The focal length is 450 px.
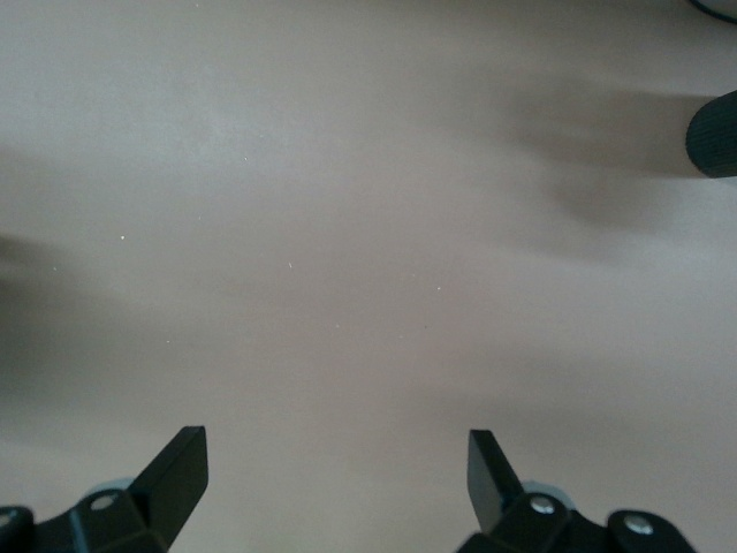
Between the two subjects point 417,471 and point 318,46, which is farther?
point 417,471

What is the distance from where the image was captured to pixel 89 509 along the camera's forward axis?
0.335 ft

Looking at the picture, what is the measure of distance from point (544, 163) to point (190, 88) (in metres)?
0.44

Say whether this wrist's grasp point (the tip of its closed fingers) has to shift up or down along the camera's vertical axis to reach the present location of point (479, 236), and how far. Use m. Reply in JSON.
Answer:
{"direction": "up", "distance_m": 0.112}

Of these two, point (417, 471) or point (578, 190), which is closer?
point (578, 190)

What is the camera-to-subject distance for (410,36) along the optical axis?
526 mm

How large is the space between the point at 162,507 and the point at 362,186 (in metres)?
0.47

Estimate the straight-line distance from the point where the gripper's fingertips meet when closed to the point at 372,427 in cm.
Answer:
45.6

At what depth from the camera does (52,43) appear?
54.1 cm

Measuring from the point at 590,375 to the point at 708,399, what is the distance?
0.16m

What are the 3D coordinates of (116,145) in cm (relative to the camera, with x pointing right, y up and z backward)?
(-32.0, 16.7, -55.6)

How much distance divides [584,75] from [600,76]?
19 mm

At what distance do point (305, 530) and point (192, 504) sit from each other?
56.1 cm

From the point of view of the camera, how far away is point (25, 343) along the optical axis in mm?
596

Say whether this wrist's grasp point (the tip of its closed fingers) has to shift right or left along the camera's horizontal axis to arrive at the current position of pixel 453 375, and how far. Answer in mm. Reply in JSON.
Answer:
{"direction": "right", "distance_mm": 118}

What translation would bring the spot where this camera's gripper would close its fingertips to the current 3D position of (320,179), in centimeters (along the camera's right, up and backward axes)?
(-5.2, 18.3, -38.9)

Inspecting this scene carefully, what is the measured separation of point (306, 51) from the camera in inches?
20.96

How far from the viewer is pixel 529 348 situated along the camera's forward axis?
22.60 inches

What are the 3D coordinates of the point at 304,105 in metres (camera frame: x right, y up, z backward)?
(-0.081, 0.211, -0.541)

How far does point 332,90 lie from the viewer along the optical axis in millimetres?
538

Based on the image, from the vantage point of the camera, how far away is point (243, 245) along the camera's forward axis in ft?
1.86

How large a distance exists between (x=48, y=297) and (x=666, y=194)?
80.1 cm

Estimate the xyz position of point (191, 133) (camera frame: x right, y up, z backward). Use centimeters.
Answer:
(-22.3, 18.0, -55.0)

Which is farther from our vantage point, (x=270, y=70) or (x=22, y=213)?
(x=22, y=213)

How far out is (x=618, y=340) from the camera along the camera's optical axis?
56.9 centimetres
